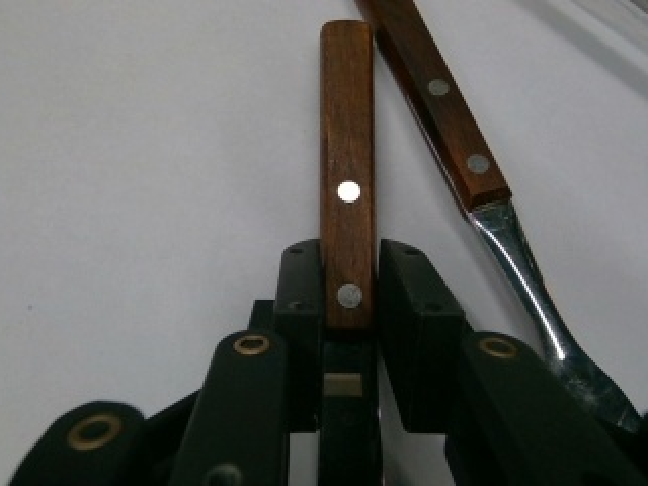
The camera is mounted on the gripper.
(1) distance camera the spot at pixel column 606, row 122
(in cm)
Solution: 13.5 centimetres
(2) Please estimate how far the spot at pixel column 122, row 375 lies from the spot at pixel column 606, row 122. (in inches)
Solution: 6.0 inches
